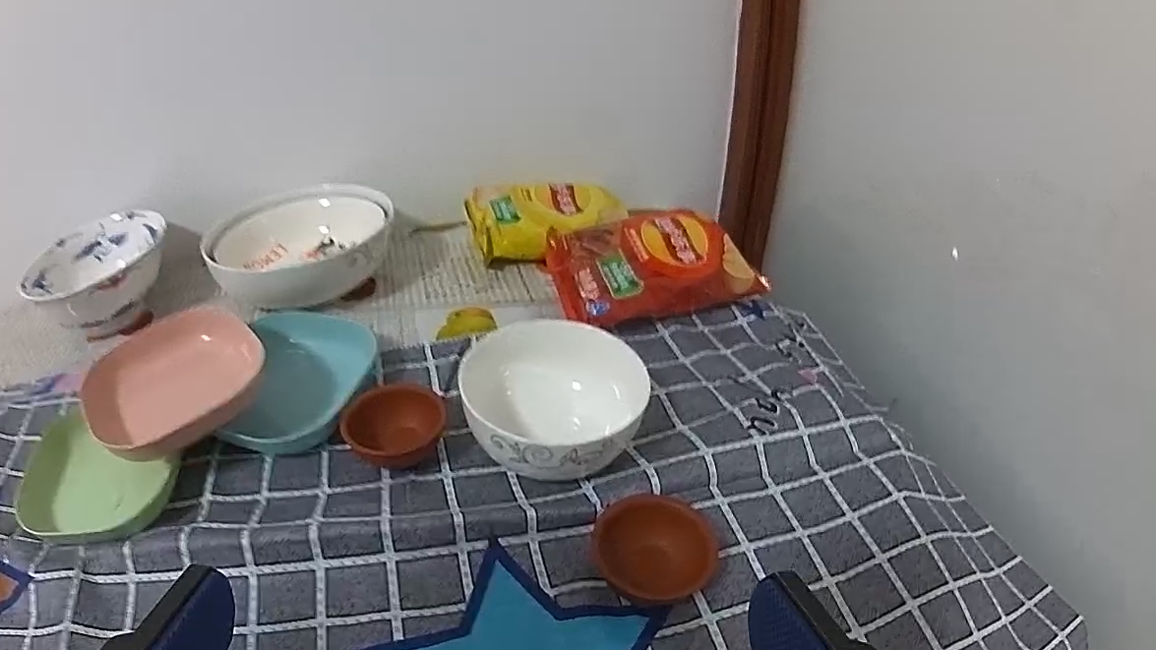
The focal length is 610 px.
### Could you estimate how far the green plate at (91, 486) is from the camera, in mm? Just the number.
391

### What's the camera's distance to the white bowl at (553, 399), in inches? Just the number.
16.8

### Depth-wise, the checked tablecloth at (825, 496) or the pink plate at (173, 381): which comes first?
checked tablecloth

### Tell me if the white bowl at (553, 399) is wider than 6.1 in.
No

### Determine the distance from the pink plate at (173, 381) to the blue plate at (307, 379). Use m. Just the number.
0.111

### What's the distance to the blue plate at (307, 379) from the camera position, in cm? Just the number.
47.6

